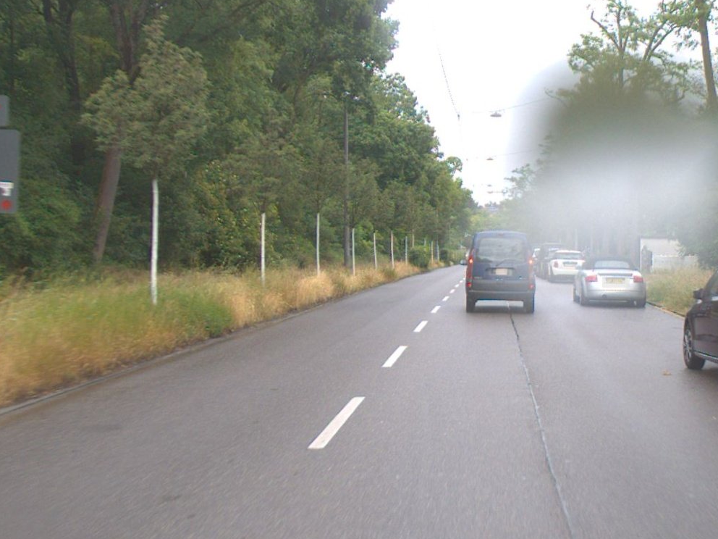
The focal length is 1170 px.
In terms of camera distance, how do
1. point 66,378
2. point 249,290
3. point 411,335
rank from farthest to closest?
point 249,290, point 411,335, point 66,378

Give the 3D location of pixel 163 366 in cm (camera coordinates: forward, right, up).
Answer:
(1579, -254, -121)

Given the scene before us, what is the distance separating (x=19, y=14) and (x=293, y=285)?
15855 millimetres

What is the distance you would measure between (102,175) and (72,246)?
8.08m

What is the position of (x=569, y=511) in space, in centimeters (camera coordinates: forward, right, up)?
(682, 124, -136)

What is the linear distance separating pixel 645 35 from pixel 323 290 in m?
21.1

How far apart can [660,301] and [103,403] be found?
856 inches

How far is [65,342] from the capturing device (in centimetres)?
1392

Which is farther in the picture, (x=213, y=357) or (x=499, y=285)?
(x=499, y=285)

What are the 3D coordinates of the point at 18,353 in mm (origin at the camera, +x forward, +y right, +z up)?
(13011, -3593, -843)

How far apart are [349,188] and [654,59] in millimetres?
14878

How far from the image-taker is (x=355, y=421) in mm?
10229

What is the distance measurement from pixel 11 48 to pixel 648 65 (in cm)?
2348

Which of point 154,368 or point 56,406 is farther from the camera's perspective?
point 154,368

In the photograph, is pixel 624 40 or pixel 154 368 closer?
pixel 154 368

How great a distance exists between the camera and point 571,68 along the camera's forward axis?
187 feet

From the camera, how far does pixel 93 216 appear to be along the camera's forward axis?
41029 mm

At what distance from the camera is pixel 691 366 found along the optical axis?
14877 millimetres

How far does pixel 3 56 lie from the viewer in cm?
4001

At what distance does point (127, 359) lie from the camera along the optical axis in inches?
613

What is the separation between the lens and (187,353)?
1832 cm

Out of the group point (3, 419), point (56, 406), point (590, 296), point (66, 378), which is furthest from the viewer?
point (590, 296)

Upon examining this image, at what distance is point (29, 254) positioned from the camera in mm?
32620
